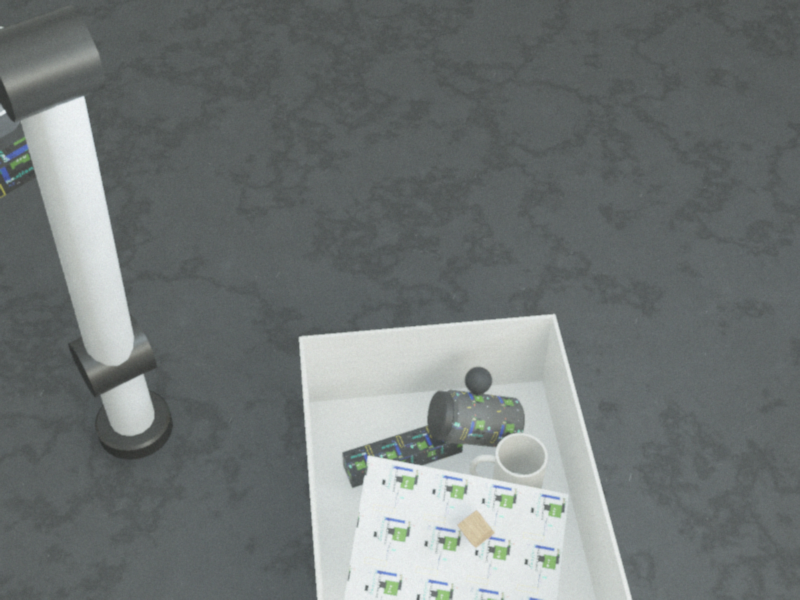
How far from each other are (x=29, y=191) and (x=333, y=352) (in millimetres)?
805

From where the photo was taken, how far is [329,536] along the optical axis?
166.6 centimetres

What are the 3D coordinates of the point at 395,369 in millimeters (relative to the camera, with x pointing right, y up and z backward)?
(-7, -112, -1786)

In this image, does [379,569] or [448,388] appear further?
[448,388]

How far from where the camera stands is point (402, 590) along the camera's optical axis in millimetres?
1516

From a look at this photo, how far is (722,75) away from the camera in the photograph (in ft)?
7.864

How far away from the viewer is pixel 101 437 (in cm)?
174.5

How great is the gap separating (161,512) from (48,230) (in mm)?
672

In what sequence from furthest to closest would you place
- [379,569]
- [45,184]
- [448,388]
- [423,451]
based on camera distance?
1. [448,388]
2. [423,451]
3. [379,569]
4. [45,184]

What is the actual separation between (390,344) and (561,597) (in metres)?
0.458

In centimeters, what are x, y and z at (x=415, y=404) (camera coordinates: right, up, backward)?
(2.6, -17.2, -182.4)

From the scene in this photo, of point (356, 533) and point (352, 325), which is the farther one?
point (352, 325)

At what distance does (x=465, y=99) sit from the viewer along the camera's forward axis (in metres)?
2.343

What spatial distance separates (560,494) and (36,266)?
1.053 m

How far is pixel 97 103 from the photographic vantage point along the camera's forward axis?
2.332 metres

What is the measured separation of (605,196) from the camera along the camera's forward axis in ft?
7.056

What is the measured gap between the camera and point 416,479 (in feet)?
5.128

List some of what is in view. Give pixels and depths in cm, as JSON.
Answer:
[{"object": "ball", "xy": [478, 380], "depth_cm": 167.8}, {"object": "cube", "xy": [476, 529], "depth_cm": 151.5}]
